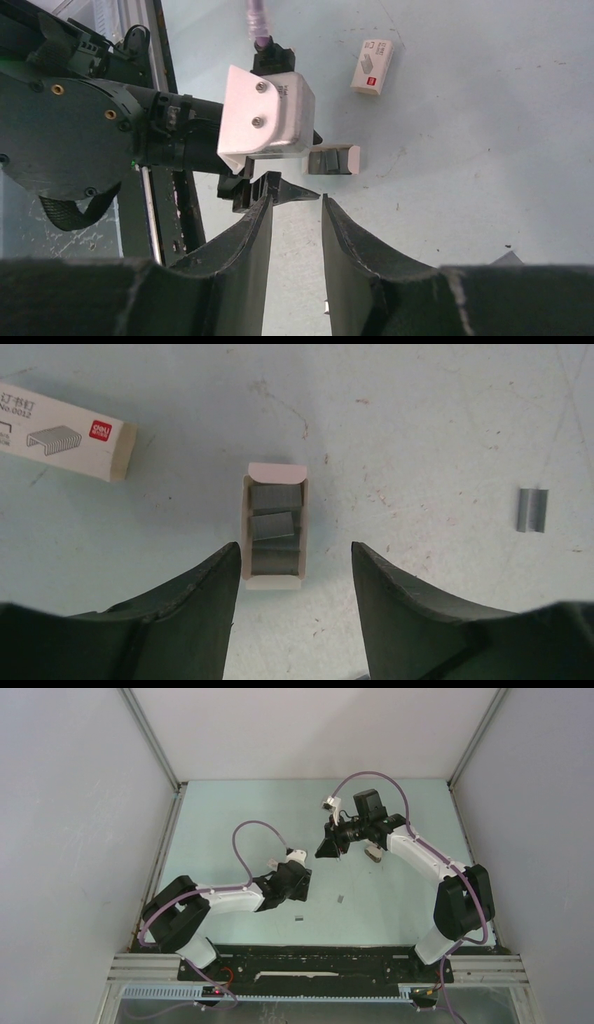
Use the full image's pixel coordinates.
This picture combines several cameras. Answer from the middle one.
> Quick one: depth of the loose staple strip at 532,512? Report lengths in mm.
It's about 181 mm away.
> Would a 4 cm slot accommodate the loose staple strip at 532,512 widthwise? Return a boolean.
True
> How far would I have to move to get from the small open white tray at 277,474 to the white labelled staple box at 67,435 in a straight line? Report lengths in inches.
roughly 3.8 in
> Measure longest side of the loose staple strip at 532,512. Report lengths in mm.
It measures roughly 26 mm.
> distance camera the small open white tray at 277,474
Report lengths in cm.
It's about 15.1 cm away.
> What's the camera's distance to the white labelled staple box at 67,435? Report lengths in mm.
It's roughly 135 mm from the lens.
